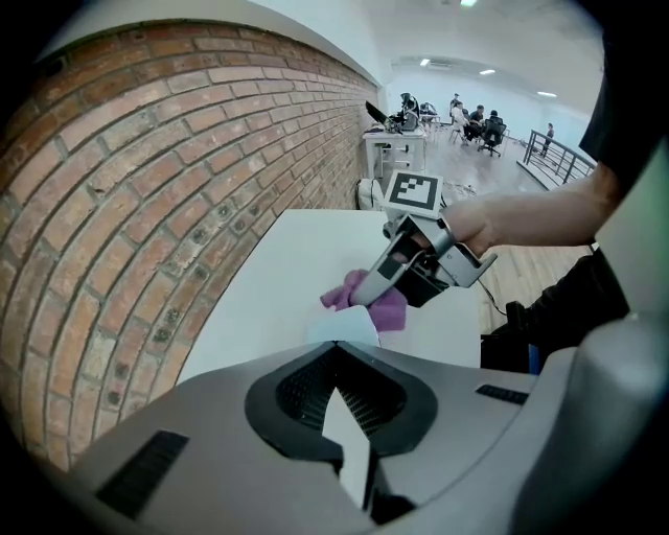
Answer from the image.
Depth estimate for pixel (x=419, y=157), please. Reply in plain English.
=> I'd estimate 141.2 cm.
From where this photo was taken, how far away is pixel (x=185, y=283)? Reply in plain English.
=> I'd estimate 29.3 cm.
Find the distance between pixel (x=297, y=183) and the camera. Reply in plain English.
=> Depth: 64.3 cm.
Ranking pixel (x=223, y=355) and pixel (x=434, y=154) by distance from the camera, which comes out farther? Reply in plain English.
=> It would be pixel (x=434, y=154).
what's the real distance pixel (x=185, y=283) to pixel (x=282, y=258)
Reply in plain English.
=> Around 25.9 cm.
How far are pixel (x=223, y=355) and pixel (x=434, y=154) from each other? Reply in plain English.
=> They're about 468.1 cm apart.
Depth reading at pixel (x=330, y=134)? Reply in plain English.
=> It's 84.2 cm away.
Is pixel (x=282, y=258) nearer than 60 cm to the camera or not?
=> yes
